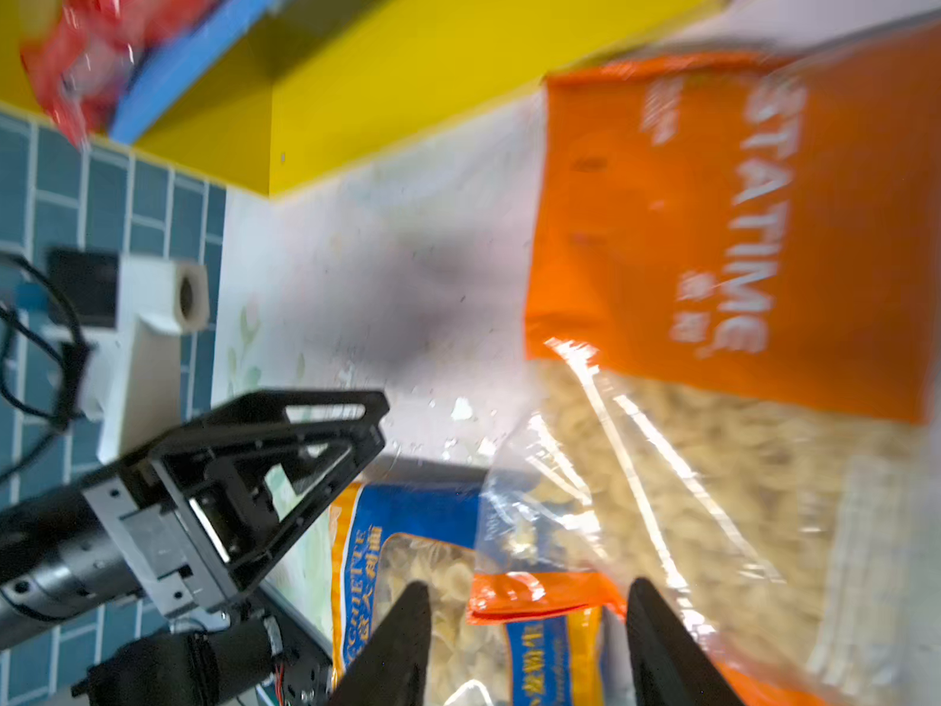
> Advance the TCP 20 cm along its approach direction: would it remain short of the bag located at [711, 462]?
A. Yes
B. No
B
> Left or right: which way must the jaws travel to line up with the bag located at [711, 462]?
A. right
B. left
A
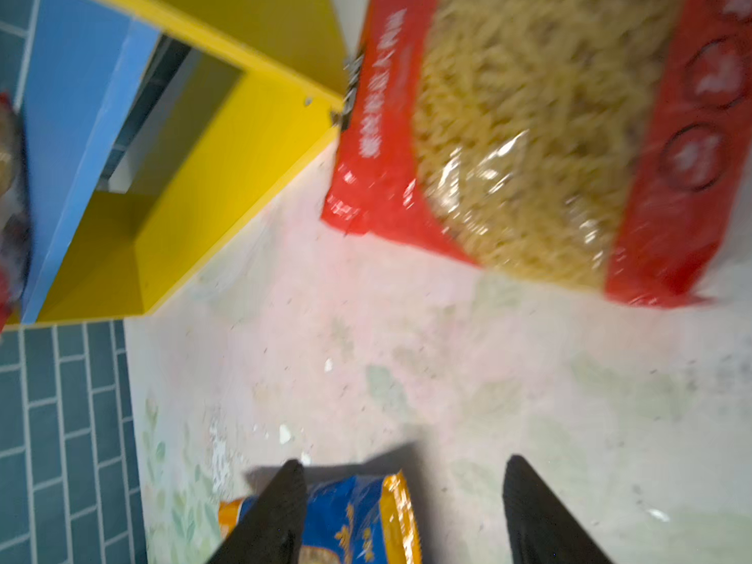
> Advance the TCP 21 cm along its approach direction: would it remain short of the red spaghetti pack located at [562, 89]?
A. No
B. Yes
A
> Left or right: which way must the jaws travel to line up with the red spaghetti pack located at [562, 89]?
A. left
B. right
B
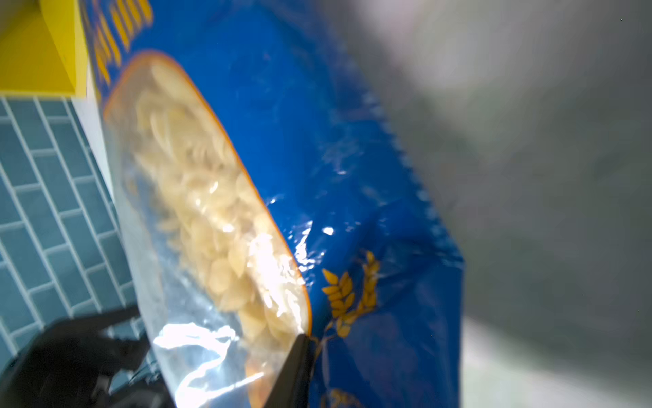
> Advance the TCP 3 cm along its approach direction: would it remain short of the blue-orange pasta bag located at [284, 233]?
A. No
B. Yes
A
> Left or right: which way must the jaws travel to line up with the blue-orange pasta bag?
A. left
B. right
A
